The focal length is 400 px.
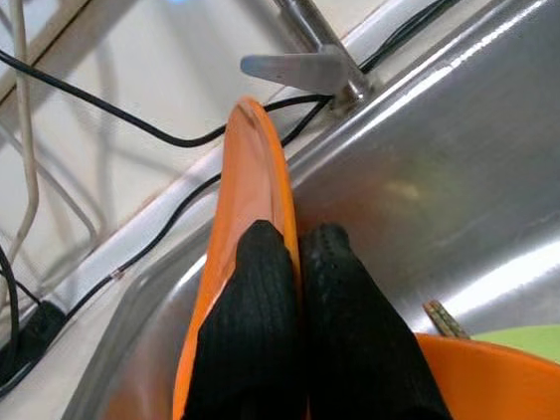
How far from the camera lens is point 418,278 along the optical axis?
36.5 centimetres

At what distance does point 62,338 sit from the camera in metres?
0.40

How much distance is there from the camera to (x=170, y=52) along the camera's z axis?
0.35 m

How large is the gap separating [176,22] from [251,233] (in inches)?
12.30

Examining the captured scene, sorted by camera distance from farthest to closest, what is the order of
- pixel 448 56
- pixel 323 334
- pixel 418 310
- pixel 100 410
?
pixel 418 310 → pixel 448 56 → pixel 100 410 → pixel 323 334

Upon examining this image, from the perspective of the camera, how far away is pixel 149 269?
1.160ft

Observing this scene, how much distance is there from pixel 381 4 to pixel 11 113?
0.36 meters

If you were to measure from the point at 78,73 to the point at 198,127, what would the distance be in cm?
11.7

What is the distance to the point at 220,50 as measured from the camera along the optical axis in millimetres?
347

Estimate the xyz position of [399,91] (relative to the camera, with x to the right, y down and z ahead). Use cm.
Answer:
(9.2, -9.2, 30.7)

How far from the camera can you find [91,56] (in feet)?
1.13

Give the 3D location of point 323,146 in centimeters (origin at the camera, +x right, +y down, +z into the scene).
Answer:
(3.4, -5.0, 31.5)

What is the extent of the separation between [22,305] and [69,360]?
152mm

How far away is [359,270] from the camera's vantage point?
75 millimetres

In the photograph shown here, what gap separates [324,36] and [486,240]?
22.7 cm

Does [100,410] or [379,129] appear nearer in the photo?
[100,410]

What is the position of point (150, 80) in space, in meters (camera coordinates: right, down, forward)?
(-0.119, -0.119, 0.357)

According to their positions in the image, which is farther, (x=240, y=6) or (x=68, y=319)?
(x=68, y=319)

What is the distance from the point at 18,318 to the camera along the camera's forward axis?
0.40 m

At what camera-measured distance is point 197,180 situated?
0.39 metres

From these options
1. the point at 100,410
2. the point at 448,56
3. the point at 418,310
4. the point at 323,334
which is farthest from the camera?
the point at 418,310

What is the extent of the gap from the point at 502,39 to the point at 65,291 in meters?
0.49
